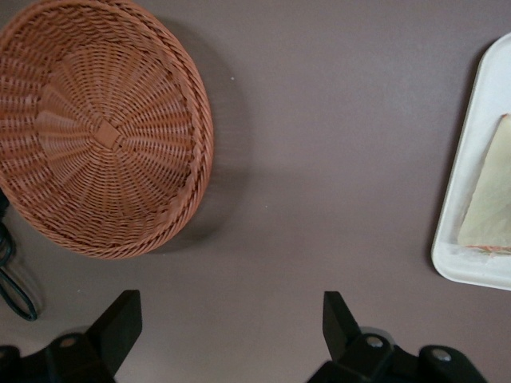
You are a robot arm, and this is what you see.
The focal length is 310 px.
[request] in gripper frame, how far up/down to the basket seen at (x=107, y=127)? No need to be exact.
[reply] The gripper should go 0.10 m up.
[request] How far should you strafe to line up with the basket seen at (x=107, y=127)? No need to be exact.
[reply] 0.18 m to the left or so.
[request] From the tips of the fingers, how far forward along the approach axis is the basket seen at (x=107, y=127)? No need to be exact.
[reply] Approximately 0.24 m.
